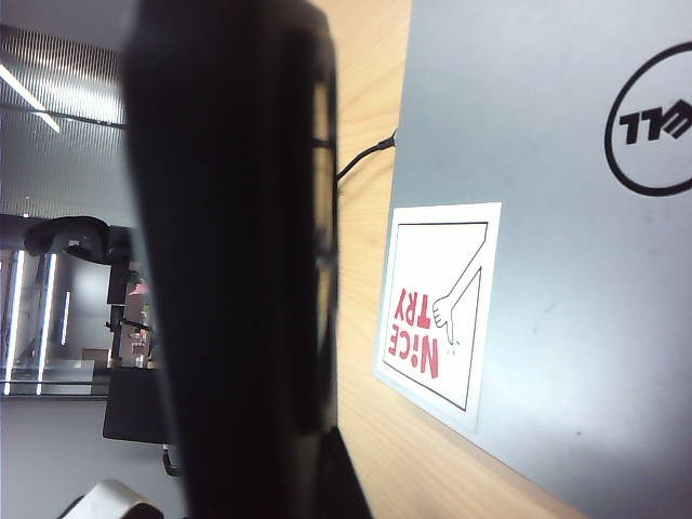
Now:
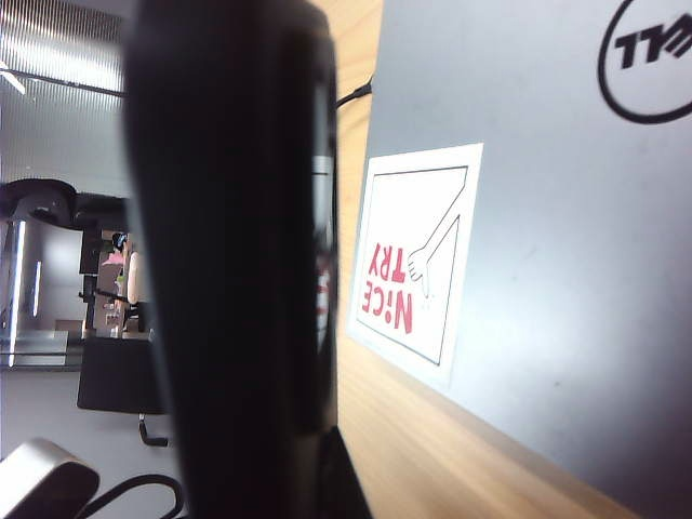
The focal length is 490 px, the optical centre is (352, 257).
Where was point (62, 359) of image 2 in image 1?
[88, 388]
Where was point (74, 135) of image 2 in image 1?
[105, 170]
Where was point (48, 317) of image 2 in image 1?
[75, 346]
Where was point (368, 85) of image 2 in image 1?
[391, 139]
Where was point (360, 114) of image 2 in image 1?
[384, 165]
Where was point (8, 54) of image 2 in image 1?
[45, 96]
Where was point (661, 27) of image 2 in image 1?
[660, 110]
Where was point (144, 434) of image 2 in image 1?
[167, 464]
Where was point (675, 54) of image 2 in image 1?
[673, 135]
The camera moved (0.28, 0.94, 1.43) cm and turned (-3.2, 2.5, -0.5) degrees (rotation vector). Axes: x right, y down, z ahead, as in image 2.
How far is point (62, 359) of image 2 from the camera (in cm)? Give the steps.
Match in image 1: (88, 388)
Lens distortion: small
Without the rotation = (88, 388) rotated by (3.2, -2.5, 0.5) degrees = (62, 360)
Shift in y = 360 - 359 = 1 px, too small to triangulate
Depth ≈ 426.4 cm
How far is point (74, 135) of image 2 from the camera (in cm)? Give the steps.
Match in image 1: (105, 170)
Lens distortion: small
Without the rotation = (105, 170) rotated by (3.2, -2.5, 0.5) degrees = (75, 137)
Shift in y = 137 - 135 = 2 px, too small to triangulate
Depth ≈ 361.0 cm
